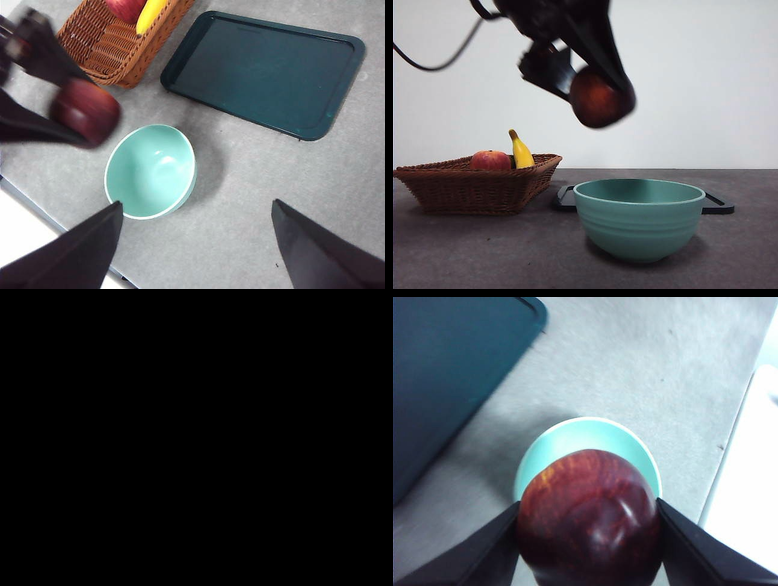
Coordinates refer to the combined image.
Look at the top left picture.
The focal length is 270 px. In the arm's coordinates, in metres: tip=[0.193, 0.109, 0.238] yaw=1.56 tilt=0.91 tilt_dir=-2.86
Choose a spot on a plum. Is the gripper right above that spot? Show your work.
Plum: pixel (88, 114)
Where the gripper would land: (262, 256)
Error right in the image ≈ -0.095 m
Error up in the image ≈ 0.083 m
Image right, in the arm's axes = (cos(yaw), sin(yaw)) = (cos(1.56), sin(1.56)) = (0.011, 1.000)
Image up, in the arm's axes = (-sin(yaw), cos(yaw)) = (-1.000, 0.011)
Move = error right · image right + error up · image up = -0.095 · (0.011, 1.000) + 0.083 · (-1.000, 0.011) = (-0.084, -0.094) m
Target = tip + move = (0.193, 0.109) + (-0.084, -0.094) = (0.109, 0.015) m
Length of the move = √((-0.084)² + (-0.094)²) = 0.126 m
Lined up (within 0.02 m)? 0.126 ≥ 0.02, so no
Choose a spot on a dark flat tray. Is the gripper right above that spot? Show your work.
Dark flat tray: pixel (265, 73)
Where the gripper would land: (262, 256)
Error right in the image ≈ 0.032 m
Error up in the image ≈ 0.243 m
Image right, in the arm's axes = (cos(yaw), sin(yaw)) = (cos(1.56), sin(1.56)) = (0.011, 1.000)
Image up, in the arm's axes = (-sin(yaw), cos(yaw)) = (-1.000, 0.011)
Move = error right · image right + error up · image up = 0.032 · (0.011, 1.000) + 0.243 · (-1.000, 0.011) = (-0.243, 0.035) m
Target = tip + move = (0.193, 0.109) + (-0.243, 0.035) = (-0.050, 0.144) m
Length of the move = √((-0.243)² + 0.035²) = 0.246 m
Lined up (within 0.02 m)? 0.246 ≥ 0.02, so no
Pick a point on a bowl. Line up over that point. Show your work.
Bowl: pixel (151, 170)
Where the gripper would land: (262, 256)
Error right in the image ≈ -0.137 m
Error up in the image ≈ 0.111 m
Image right, in the arm's axes = (cos(yaw), sin(yaw)) = (cos(1.56), sin(1.56)) = (0.011, 1.000)
Image up, in the arm's axes = (-sin(yaw), cos(yaw)) = (-1.000, 0.011)
Move = error right · image right + error up · image up = -0.137 · (0.011, 1.000) + 0.111 · (-1.000, 0.011) = (-0.113, -0.136) m
Target = tip + move = (0.193, 0.109) + (-0.113, -0.136) = (0.080, -0.027) m
Length of the move = √((-0.113)² + (-0.136)²) = 0.177 m
Lined up already (within 0.02 m)? 0.177 ≥ 0.02, so no
